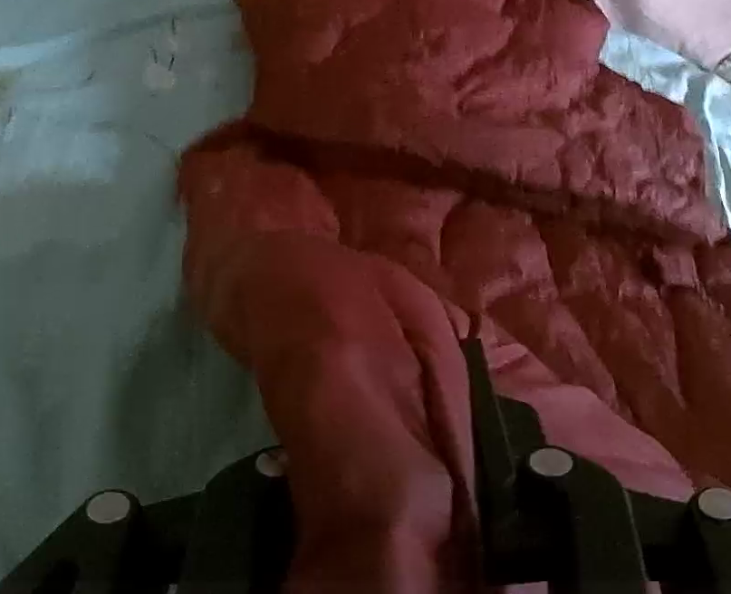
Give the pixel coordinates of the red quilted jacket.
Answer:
(484, 180)

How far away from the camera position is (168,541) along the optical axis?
3.07 inches

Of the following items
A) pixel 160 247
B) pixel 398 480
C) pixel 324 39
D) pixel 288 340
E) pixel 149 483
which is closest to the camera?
pixel 398 480

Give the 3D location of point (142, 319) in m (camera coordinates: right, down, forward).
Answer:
(-0.114, 0.014, 0.270)

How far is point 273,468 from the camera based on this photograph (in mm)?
90

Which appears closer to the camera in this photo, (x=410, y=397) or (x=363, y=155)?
(x=410, y=397)

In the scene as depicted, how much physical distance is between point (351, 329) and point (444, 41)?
0.318m

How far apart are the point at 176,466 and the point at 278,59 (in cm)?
25.6

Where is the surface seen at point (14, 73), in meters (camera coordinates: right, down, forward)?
(-0.247, -0.141, 0.307)

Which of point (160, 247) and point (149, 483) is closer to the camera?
point (149, 483)

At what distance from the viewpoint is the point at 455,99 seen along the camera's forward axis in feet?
1.156

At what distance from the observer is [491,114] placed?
36.1 cm

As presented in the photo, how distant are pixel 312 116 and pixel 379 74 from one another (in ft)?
0.183

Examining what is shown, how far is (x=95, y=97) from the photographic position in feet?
1.082

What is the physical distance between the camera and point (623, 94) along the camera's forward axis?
0.433 meters

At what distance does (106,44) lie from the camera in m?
0.354

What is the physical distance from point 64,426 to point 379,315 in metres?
0.190

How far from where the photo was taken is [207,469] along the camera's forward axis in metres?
0.241
